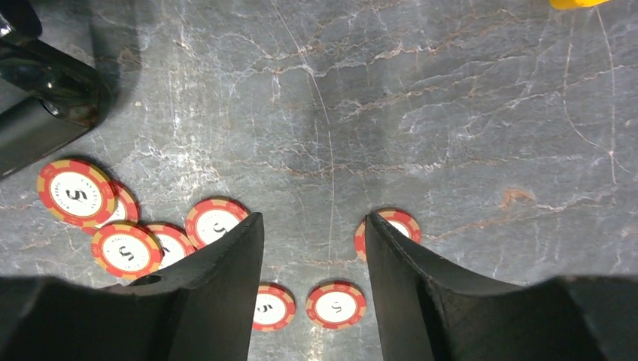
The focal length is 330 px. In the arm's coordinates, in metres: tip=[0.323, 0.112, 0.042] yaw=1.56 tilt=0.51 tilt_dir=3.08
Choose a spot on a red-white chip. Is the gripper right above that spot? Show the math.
Red-white chip: pixel (218, 213)
Going straight down, the gripper lands at: (312, 188)
Offset right in the image ≈ -0.054 m
Offset up in the image ≈ -0.015 m
Image right, in the arm's axes = (cos(yaw), sin(yaw)) = (cos(1.56), sin(1.56)) = (0.011, 1.000)
Image up, in the arm's axes = (-sin(yaw), cos(yaw)) = (-1.000, 0.011)
Move = offset right * image right + offset up * image up = -0.054 * (0.011, 1.000) + (-0.015) * (-1.000, 0.011) = (0.014, -0.054) m
New position = tip + move = (0.323, 0.112) + (0.014, -0.054) = (0.337, 0.058) m
Distance to move = sqrt(0.014^2 + (-0.054)^2) = 0.056 m
Lined up (within 0.02 m)? 0.056 >= 0.02, so no
